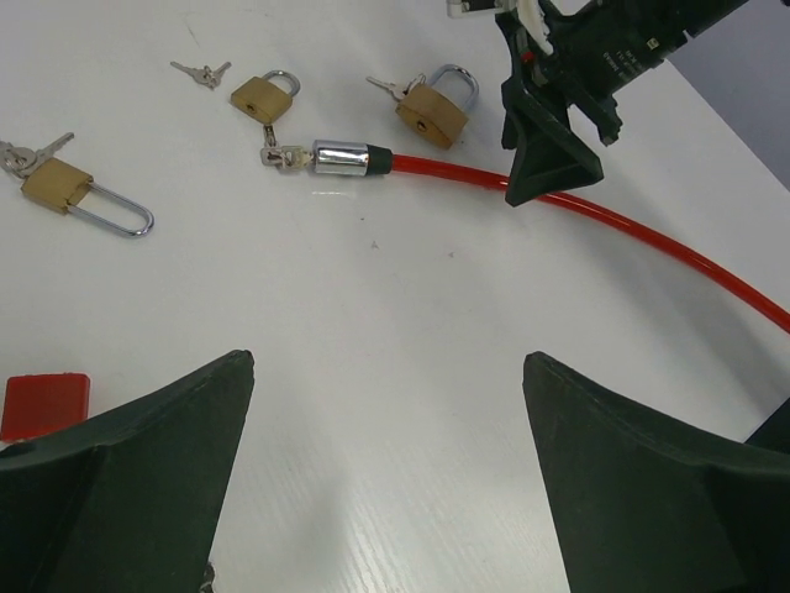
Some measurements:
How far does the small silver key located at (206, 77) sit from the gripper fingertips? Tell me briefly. Estimated at 337 mm.
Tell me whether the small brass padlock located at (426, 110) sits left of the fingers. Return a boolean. False
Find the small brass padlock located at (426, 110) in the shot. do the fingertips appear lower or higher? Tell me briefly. In the shot, the fingertips appear lower than the small brass padlock located at (426, 110).
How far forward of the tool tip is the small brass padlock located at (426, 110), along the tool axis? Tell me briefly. 309 mm along the approach axis.
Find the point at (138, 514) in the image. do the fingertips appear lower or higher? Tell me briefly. In the image, the fingertips appear higher than the point at (138, 514).
